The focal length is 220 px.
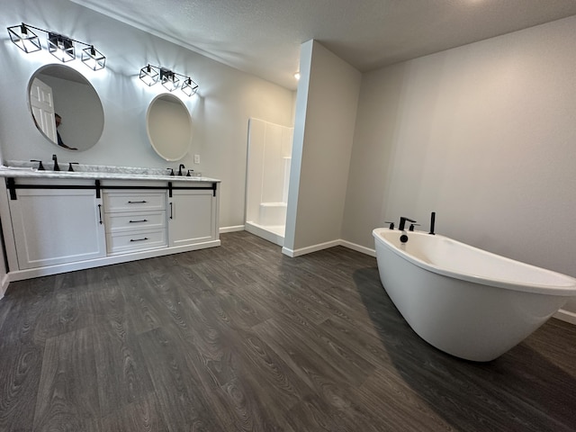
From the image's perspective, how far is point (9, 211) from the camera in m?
1.84

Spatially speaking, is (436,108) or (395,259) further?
(436,108)

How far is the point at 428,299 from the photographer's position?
4.97 feet

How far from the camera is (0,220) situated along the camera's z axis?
5.97 feet

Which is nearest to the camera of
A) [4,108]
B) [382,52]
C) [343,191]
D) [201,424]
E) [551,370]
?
[201,424]

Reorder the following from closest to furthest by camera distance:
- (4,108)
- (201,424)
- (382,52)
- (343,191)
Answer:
(201,424), (4,108), (382,52), (343,191)

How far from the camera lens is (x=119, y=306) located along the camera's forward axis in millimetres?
1731

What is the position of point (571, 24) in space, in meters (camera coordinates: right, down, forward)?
(2.36, -1.59, 1.87)

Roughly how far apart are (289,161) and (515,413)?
3.91 metres

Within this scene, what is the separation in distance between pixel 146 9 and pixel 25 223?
2.33 metres

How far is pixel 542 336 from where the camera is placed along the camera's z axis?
5.89ft

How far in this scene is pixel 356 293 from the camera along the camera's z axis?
2.20 m

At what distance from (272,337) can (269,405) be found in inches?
17.9

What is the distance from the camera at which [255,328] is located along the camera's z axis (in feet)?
5.30

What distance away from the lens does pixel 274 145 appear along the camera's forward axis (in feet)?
13.4

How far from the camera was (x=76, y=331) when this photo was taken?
1.45 m

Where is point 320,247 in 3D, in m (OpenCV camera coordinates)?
(0.49, 0.48, 3.38)

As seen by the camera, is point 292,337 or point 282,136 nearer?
point 292,337

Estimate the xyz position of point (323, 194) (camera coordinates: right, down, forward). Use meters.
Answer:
(0.51, -0.30, 3.21)

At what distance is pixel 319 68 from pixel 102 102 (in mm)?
2487

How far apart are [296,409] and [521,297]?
4.32 ft

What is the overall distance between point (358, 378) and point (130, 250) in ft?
8.30
